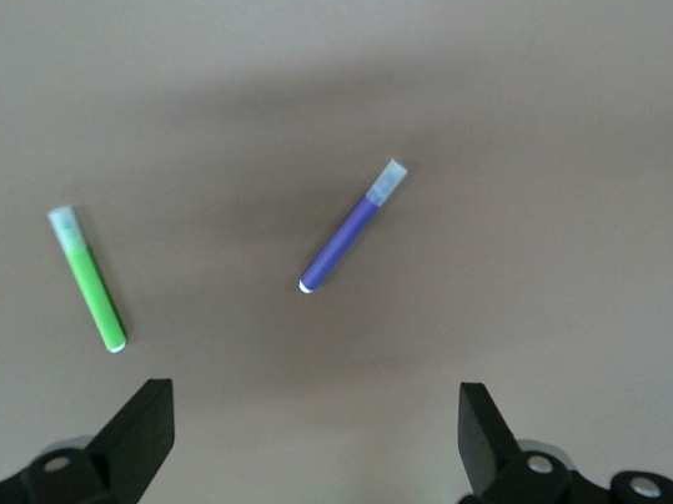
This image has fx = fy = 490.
Prompt: The green pen seen at x=63, y=217 sits toward which compass direction, west or east, if this photo was taken with the camera level and looking north?
Response: west

Prompt: If a pan meant to centre the green pen seen at x=63, y=217 went the wrong way, which edge of the view would the green pen seen at x=63, y=217 drift toward, left or right?
Response: left

